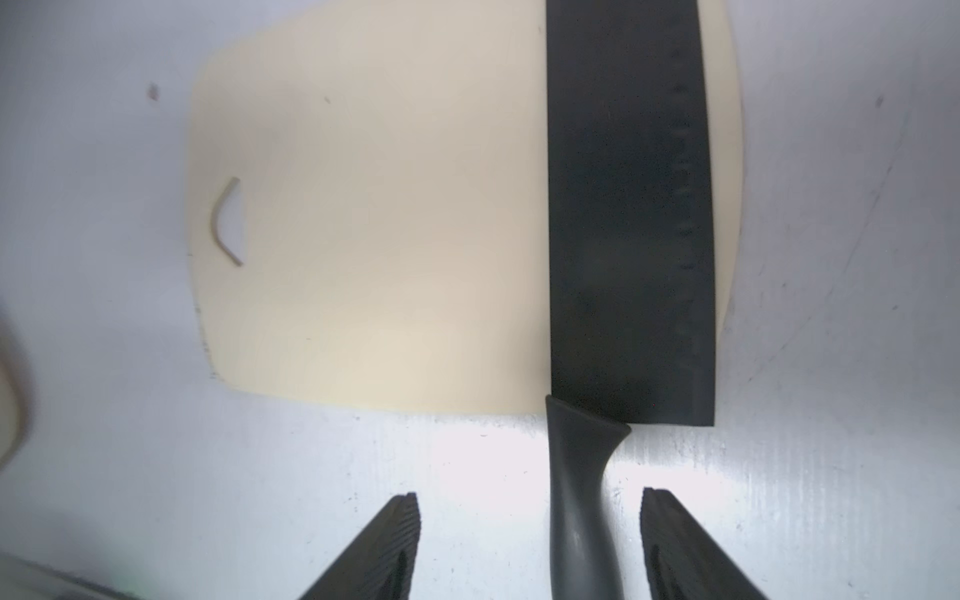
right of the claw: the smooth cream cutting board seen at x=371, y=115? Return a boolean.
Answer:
False
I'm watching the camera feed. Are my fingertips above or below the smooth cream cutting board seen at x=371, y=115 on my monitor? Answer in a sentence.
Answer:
The fingertips appear below the smooth cream cutting board seen at x=371, y=115 in the photo.
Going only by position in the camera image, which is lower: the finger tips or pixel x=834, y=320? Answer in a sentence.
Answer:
In the camera image, the finger tips appear lower than pixel x=834, y=320.
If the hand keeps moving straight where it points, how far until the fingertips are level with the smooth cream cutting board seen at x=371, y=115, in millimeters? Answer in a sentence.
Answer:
Ignoring sideways offset, the smooth cream cutting board seen at x=371, y=115 is ahead of the fingertips along the approach axis by 124 mm.
